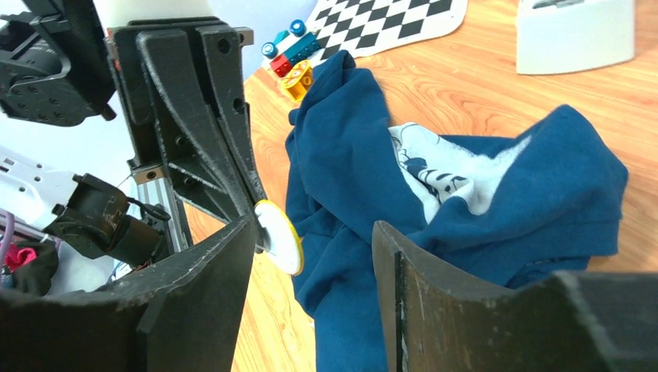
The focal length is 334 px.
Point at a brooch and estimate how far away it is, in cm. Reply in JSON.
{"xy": [281, 236], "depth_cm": 17.0}
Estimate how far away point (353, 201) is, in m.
0.328
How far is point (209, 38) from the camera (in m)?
0.171
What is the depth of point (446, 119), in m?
0.367
